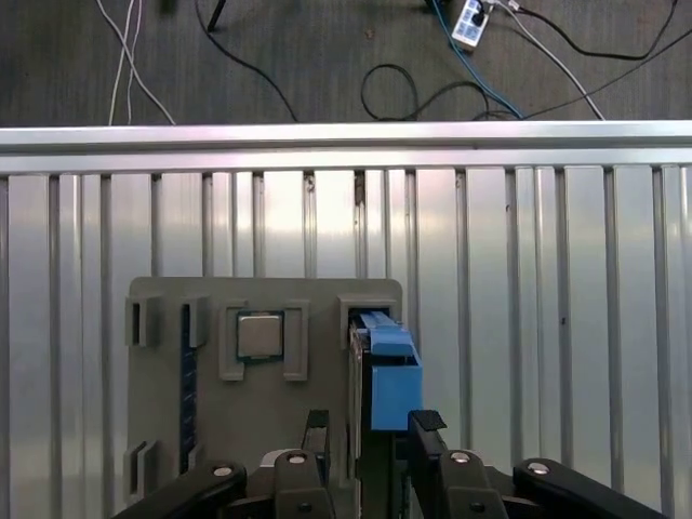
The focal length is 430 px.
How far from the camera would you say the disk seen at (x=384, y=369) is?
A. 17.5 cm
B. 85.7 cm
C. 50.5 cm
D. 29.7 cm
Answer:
A
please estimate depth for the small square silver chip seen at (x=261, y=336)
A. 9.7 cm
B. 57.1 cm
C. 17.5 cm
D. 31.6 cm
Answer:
D
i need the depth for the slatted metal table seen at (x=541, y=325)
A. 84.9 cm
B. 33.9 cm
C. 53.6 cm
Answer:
B
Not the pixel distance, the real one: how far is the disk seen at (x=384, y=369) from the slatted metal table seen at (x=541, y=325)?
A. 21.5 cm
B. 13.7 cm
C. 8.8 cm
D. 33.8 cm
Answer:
A
